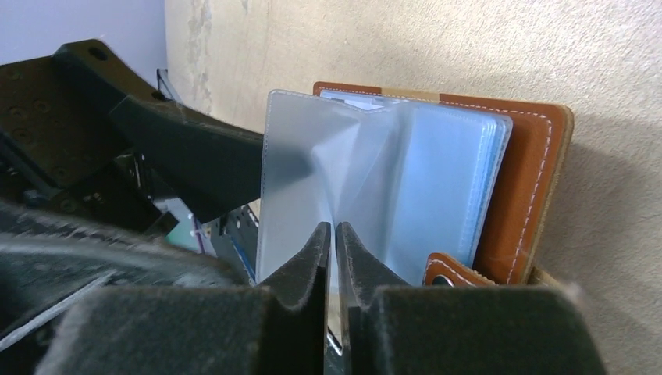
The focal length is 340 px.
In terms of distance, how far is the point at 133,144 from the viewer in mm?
159

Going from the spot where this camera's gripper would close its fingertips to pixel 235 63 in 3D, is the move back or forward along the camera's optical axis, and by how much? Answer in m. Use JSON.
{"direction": "forward", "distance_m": 0.169}

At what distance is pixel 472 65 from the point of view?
0.126 meters

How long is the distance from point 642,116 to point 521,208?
4.0 cm

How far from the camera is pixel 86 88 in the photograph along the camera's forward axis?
0.490 feet

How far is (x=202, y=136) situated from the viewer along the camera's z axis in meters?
0.148

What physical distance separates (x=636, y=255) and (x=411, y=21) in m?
0.117

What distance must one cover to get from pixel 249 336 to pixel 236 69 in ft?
1.064

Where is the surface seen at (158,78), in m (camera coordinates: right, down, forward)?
(-0.334, -0.214, 0.626)

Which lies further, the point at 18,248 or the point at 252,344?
the point at 18,248

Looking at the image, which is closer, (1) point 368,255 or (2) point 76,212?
(1) point 368,255

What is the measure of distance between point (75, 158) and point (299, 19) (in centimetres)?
15.1

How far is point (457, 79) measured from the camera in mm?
132

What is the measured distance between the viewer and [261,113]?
0.286 m

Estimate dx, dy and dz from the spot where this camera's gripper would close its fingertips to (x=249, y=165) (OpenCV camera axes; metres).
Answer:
(-0.037, -0.028, 0.001)

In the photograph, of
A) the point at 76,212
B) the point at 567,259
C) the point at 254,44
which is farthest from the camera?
the point at 254,44

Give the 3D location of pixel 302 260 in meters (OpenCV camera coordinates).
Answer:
(-0.010, 0.019, 0.097)

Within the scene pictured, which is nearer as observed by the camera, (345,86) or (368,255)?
(368,255)

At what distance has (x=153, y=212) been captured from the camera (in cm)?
17.3

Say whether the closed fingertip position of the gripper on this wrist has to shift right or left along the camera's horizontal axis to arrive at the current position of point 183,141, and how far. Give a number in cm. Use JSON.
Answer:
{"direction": "left", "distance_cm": 6.7}

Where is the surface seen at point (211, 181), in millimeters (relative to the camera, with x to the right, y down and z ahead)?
(-59, -6, 159)

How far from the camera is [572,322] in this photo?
0.104 feet

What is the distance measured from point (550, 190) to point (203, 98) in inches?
16.58

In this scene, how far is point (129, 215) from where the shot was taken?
0.161m

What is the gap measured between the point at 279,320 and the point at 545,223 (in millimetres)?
105

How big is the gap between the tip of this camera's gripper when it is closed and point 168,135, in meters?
0.085

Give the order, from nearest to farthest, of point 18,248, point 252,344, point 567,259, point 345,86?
1. point 252,344
2. point 18,248
3. point 567,259
4. point 345,86
